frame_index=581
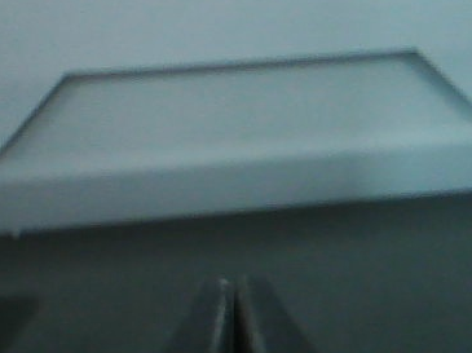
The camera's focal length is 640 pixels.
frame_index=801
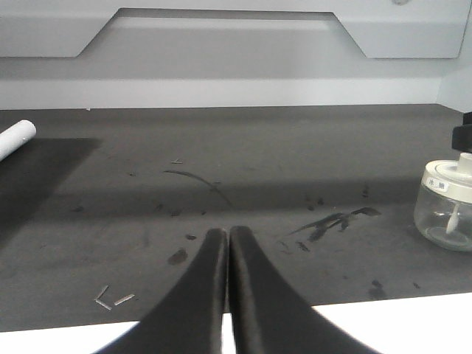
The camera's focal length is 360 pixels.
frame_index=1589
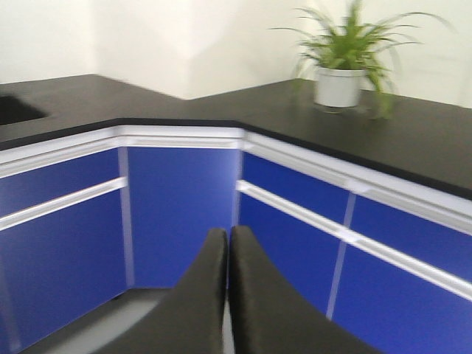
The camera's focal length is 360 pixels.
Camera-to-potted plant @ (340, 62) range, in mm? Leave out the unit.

1253

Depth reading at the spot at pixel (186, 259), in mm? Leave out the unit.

1337

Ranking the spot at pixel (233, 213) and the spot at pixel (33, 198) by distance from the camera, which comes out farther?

spot at pixel (233, 213)

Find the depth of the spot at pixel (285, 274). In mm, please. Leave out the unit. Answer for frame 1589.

1171

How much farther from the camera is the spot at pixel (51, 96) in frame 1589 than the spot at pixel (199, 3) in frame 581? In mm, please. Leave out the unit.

524

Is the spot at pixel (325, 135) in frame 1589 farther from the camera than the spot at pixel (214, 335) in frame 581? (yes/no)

Yes

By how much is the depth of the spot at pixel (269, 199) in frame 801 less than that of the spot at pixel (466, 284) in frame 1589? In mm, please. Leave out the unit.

277

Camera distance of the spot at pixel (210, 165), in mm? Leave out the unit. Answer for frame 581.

984

